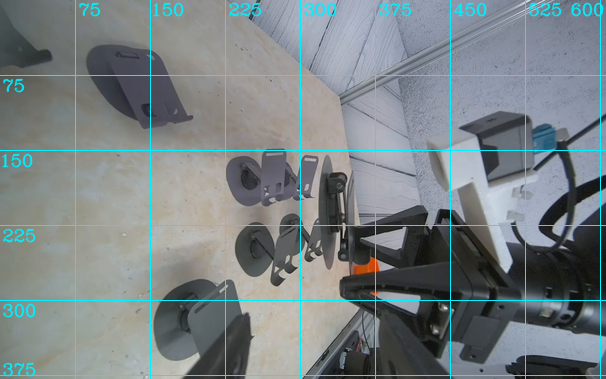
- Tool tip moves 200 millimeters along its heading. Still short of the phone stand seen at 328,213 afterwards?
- no
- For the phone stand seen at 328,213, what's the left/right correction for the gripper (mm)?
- 15 millimeters to the right
